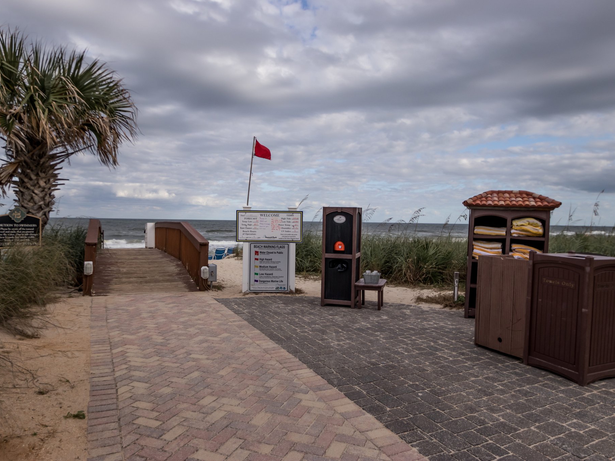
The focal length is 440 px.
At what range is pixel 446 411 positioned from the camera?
11.9 feet

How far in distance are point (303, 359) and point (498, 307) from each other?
2461 mm

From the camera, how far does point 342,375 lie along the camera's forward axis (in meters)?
4.48

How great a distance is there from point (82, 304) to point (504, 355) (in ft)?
23.1

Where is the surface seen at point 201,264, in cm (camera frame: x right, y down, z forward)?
(-234, 76, 971)

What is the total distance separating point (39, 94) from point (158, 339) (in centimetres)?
633

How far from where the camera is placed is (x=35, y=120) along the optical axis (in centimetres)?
859

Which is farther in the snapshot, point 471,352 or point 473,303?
point 473,303

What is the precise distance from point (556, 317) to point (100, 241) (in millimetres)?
13057

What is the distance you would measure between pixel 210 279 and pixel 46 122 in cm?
446

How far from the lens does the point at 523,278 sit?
4.99 meters

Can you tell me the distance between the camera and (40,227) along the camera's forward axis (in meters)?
8.87

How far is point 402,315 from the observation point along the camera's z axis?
741 cm

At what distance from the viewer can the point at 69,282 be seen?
9.65m

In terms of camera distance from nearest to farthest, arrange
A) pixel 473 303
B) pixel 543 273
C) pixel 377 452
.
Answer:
pixel 377 452
pixel 543 273
pixel 473 303

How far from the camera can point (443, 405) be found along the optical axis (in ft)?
12.3

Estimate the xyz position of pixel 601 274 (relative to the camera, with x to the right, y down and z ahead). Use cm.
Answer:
(291, 44, 430)

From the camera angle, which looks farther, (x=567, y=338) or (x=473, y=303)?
(x=473, y=303)

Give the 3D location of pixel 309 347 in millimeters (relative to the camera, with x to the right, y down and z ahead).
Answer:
(24, 1461, 5476)

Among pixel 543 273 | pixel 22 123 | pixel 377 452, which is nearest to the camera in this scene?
pixel 377 452

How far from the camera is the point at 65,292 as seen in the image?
29.3 feet

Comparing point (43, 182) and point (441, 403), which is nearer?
point (441, 403)

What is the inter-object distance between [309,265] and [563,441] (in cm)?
1003
